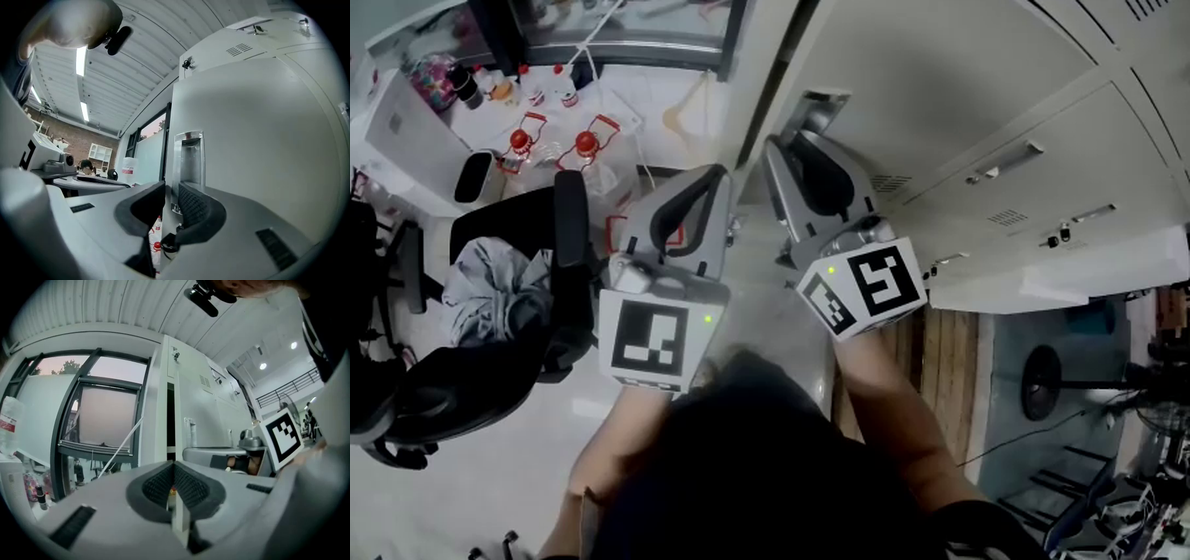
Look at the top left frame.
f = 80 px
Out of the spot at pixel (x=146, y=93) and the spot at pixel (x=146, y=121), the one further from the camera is the spot at pixel (x=146, y=121).
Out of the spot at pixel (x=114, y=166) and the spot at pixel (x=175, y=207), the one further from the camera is the spot at pixel (x=114, y=166).
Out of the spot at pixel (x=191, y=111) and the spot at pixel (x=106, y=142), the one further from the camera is the spot at pixel (x=106, y=142).
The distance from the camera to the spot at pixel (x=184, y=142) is 0.12 m.
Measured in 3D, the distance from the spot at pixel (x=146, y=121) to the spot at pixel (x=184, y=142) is 2.63 m.
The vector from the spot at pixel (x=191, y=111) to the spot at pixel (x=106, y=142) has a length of 4.58 m.
